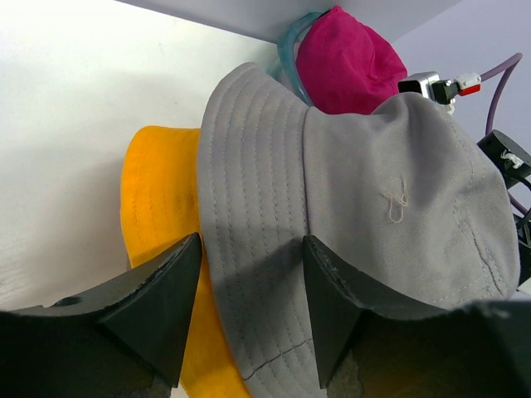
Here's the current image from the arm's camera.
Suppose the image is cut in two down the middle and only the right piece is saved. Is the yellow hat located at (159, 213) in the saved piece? no
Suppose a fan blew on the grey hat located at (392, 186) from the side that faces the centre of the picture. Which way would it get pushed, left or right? right
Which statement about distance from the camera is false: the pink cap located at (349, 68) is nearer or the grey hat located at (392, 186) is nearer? the pink cap is nearer
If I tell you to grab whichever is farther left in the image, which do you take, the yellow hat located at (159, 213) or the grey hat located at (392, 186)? the yellow hat
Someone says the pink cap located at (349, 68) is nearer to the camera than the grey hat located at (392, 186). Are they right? no
